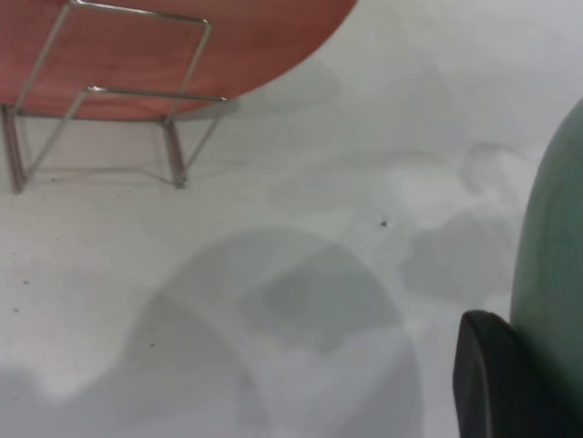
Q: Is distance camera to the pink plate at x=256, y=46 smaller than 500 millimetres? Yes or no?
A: yes
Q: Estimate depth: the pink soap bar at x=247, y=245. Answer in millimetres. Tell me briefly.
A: I can't answer that: there isn't a pink soap bar in the photo.
